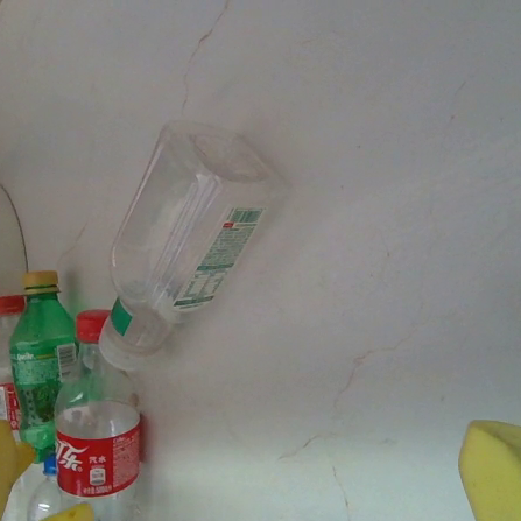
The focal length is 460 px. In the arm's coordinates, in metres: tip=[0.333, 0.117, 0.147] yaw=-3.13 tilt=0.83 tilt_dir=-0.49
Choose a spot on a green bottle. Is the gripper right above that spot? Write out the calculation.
Green bottle: pixel (42, 361)
Where the gripper would land: (461, 338)
Offset right in the image ≈ -0.306 m
Offset up in the image ≈ -0.062 m
Image right, in the arm's axes = (cos(yaw), sin(yaw)) = (cos(-3.13), sin(-3.13)) = (-1.000, -0.012)
Image up, in the arm's axes = (-sin(yaw), cos(yaw)) = (0.012, -1.000)
Move = offset right * image right + offset up * image up = -0.306 * (-1.000, -0.012) + (-0.062) * (0.012, -1.000) = (0.305, 0.066) m
Goal = tip + move = (0.333, 0.117) + (0.305, 0.066) = (0.638, 0.183) m
Length of the move = sqrt(0.305^2 + 0.066^2) = 0.312 m
Lined up (within 0.02 m)? 0.312 >= 0.02, so no
